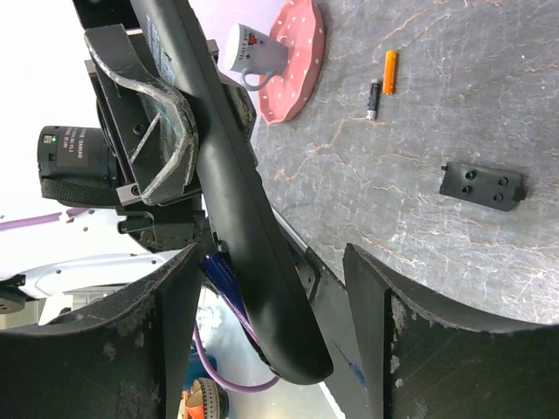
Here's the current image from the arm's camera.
### Where does the light blue mug at (x=253, y=52) sit, left or right, with respect to the gripper?
Left.

### What's the approach-axis offset to the light blue mug at (x=253, y=52) from the fingertips?
432mm.

